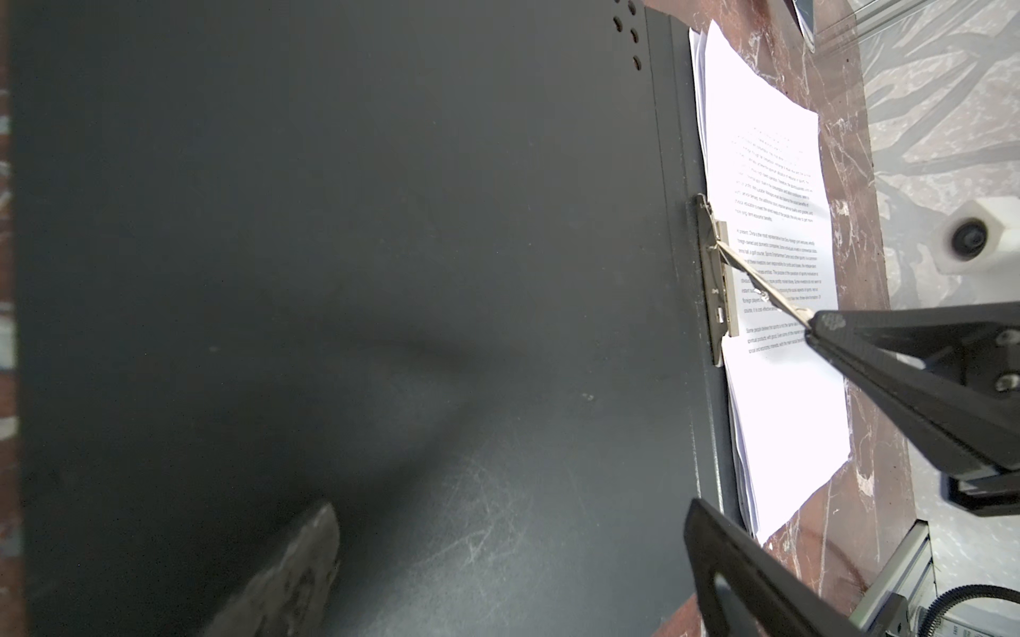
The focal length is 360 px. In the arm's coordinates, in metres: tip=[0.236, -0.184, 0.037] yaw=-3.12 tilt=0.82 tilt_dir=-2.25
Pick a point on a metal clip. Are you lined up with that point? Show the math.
Metal clip: at (717, 276)
Where the gripper would land if it went straight down: (454, 493)
Error right in the image ~ 0.173 m
Error up in the image ~ 0.089 m
Image right, in the arm's axes = (cos(yaw), sin(yaw)) = (cos(-3.12), sin(-3.12)) = (-1.000, -0.022)
Image up, in the arm's axes = (-sin(yaw), cos(yaw)) = (0.022, -1.000)
Move = error right * image right + error up * image up = 0.173 * (-1.000, -0.022) + 0.089 * (0.022, -1.000) = (-0.171, -0.093) m
Target = tip + move = (0.236, -0.184) + (-0.171, -0.093) = (0.065, -0.277) m
Length of the move = sqrt((-0.171)**2 + (-0.093)**2) = 0.195 m
Lined up (within 0.02 m)? 0.195 >= 0.02, so no
